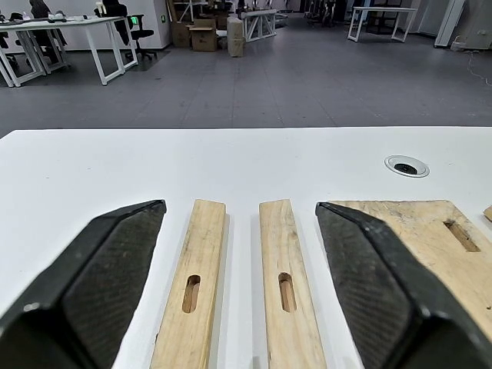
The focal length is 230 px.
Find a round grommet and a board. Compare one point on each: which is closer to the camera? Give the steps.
Round grommet: at (405, 165), depth: about 35.2 cm
Board: at (185, 334), depth: about 15.7 cm
Depths: 15.7 < 35.2
Closer: board
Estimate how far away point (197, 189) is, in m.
0.311
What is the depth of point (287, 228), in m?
0.230
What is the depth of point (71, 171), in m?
0.341
